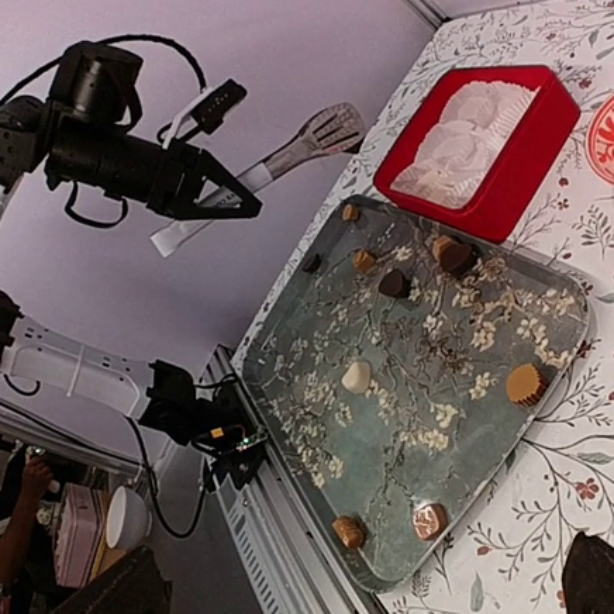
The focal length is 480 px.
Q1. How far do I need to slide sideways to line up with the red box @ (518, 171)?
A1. 14.4 cm right

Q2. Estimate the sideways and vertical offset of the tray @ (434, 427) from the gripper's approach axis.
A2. 6.2 cm right, 15.7 cm down

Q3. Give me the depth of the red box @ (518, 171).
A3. approx. 40.4 cm

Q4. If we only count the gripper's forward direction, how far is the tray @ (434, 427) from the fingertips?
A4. approx. 26.5 cm

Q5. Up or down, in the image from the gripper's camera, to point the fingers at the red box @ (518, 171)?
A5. up

